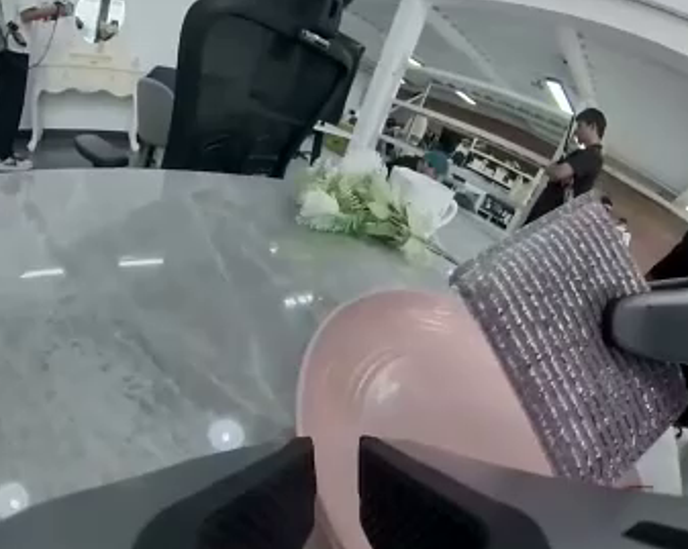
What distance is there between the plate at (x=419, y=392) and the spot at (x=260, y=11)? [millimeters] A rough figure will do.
roughly 689 mm
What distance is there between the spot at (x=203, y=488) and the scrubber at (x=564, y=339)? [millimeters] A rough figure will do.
roughly 151 mm
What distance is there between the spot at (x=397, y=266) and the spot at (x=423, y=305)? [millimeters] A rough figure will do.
roughly 128 mm
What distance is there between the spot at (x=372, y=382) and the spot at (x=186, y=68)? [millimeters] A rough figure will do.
roughly 634 mm
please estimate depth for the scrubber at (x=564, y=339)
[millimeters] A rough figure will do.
roughly 123 mm
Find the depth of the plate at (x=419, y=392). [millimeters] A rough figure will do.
roughly 199 mm
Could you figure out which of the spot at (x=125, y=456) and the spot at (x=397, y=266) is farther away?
the spot at (x=397, y=266)
